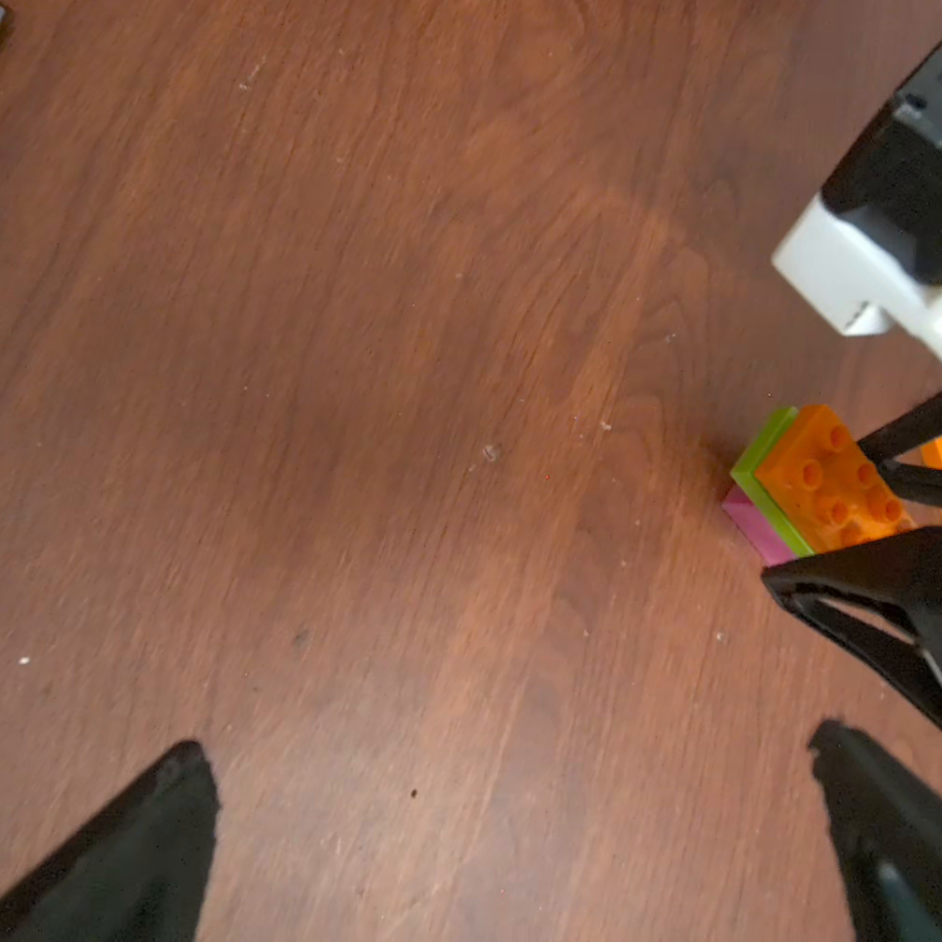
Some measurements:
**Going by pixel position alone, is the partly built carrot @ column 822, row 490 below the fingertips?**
No.

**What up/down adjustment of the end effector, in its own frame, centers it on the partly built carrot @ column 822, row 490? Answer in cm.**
Down 3.4cm.

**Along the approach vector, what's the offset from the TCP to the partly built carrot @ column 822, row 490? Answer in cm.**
About 11.5cm.

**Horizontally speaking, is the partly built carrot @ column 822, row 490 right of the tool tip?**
Yes.

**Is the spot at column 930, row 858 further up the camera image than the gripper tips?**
No.

